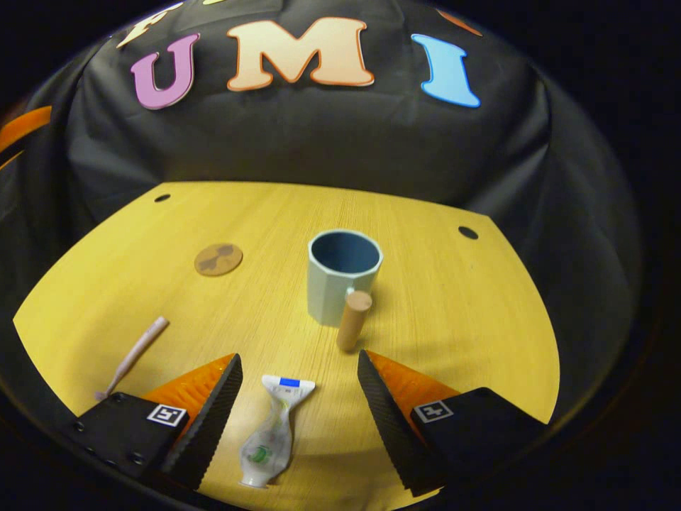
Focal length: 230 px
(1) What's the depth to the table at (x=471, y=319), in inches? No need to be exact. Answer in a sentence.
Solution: The table at (x=471, y=319) has a depth from the camera of 11 in.
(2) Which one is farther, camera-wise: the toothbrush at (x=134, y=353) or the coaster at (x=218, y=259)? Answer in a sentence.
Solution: Of the toothbrush at (x=134, y=353) and the coaster at (x=218, y=259), the camera is farther from the coaster.
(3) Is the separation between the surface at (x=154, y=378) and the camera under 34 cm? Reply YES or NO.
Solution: YES
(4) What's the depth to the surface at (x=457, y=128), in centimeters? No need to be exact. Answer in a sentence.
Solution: In this image, the depth of the surface at (x=457, y=128) is roughly 47 cm.
